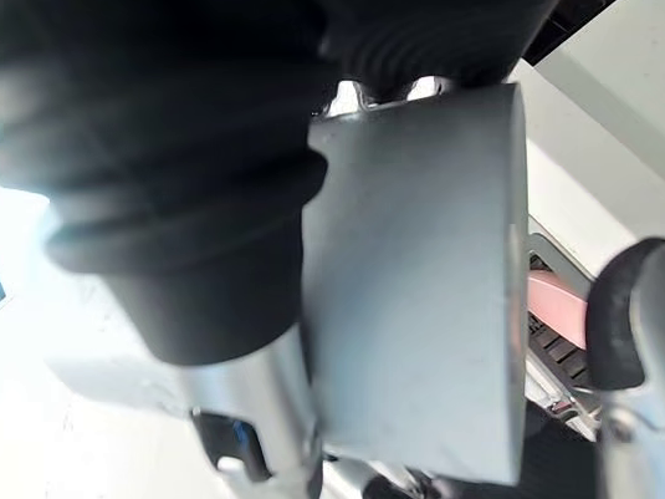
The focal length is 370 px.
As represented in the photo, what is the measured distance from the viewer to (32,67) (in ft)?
0.13

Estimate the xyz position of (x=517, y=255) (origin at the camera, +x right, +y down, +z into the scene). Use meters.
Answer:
(0.035, 0.001, 0.073)

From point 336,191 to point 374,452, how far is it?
0.195 ft

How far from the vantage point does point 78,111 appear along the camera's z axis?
4.2 centimetres

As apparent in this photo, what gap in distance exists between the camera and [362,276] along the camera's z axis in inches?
2.97

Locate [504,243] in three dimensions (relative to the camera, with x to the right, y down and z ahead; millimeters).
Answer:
(32, -1, 72)

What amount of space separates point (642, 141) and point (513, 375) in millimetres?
316

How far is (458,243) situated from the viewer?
0.07 metres

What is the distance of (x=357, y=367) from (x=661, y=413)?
0.189 feet

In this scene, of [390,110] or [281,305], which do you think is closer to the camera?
[281,305]

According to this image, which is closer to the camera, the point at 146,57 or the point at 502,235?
the point at 146,57

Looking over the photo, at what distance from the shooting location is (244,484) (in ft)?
0.25

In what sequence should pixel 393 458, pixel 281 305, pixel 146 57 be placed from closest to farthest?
1. pixel 146 57
2. pixel 281 305
3. pixel 393 458

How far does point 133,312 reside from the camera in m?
0.06

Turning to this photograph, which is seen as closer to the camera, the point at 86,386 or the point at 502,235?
the point at 502,235

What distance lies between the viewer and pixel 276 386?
6.8cm

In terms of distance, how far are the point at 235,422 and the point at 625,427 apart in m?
0.08

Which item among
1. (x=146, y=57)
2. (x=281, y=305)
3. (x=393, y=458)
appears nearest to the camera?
(x=146, y=57)

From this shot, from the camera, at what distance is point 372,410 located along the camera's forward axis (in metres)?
0.08

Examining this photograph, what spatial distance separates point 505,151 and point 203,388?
70mm

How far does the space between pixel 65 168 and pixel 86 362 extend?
2.90 inches

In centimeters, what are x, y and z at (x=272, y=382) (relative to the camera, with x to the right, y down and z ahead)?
(-1.1, 2.4, 6.7)

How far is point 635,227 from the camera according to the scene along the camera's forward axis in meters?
0.26
